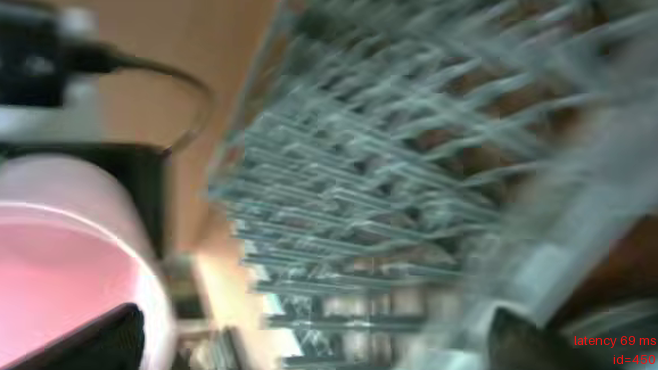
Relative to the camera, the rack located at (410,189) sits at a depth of 0.367 m.
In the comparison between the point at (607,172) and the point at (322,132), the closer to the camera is the point at (607,172).
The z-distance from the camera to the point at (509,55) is 0.316 m.
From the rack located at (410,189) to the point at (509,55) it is 0.144 m.
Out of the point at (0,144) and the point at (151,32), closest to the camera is the point at (0,144).
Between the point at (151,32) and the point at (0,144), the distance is 0.587 m.
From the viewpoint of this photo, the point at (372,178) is 0.416 m away.
